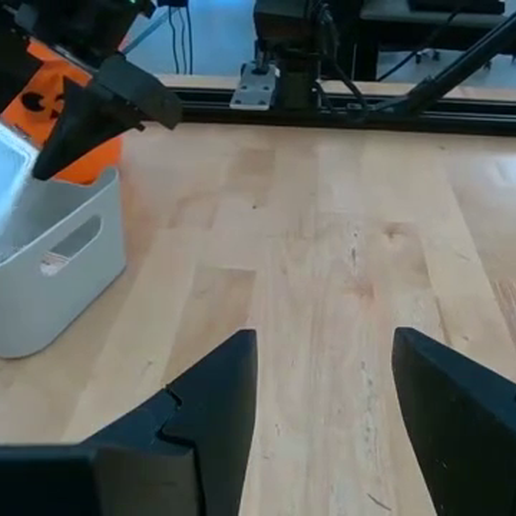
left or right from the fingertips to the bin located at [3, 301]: left
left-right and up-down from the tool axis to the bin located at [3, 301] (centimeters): left: 17.2, then down: 5.8
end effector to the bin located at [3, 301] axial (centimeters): 14.9
